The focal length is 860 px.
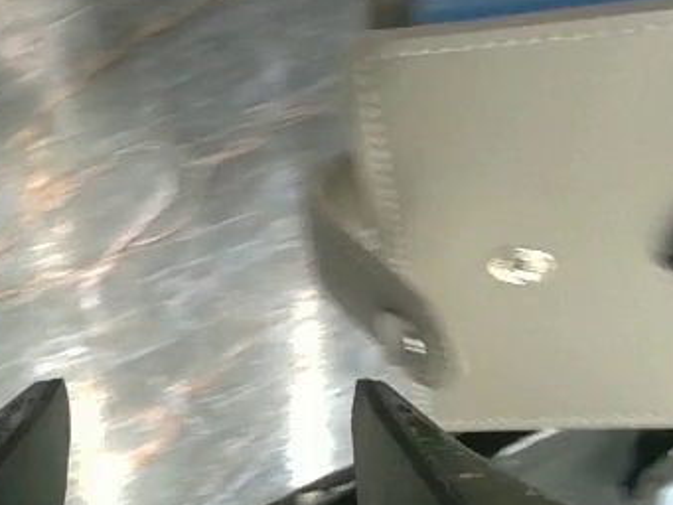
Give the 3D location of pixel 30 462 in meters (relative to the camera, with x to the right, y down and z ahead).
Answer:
(-0.041, 0.028, 0.110)

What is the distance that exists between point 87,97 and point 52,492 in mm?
97

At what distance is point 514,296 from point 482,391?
0.093 ft

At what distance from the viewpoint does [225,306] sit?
24.0cm

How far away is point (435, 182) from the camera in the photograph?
14.6 cm

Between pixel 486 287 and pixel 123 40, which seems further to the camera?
pixel 123 40

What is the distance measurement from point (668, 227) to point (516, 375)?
0.147 ft

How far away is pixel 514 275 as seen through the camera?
0.533ft

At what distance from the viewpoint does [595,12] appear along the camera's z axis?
0.409ft

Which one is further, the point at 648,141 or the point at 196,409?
the point at 196,409

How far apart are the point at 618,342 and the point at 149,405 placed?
0.420ft

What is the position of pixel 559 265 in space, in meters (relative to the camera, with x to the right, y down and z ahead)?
(0.039, 0.003, 0.161)

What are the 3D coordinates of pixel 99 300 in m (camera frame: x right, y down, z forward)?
(-0.061, 0.012, 0.213)

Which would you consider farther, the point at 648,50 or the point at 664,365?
the point at 664,365

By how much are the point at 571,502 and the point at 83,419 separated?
27.2 cm

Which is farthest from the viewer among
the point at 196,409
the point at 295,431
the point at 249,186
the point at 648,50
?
the point at 295,431

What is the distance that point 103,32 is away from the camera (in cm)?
18.5

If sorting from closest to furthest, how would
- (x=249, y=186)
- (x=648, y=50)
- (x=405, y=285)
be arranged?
(x=648, y=50), (x=405, y=285), (x=249, y=186)

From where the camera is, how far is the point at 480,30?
12.6 cm

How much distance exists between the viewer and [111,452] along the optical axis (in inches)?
9.32

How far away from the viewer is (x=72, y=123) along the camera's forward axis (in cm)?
18.9

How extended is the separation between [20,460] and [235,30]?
0.422ft

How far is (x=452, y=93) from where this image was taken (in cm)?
13.3
